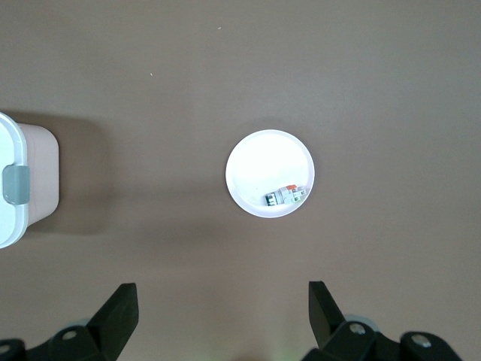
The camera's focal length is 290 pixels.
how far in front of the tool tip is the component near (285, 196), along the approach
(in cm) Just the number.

44

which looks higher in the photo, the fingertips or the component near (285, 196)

the component near (285, 196)

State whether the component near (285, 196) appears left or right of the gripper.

right

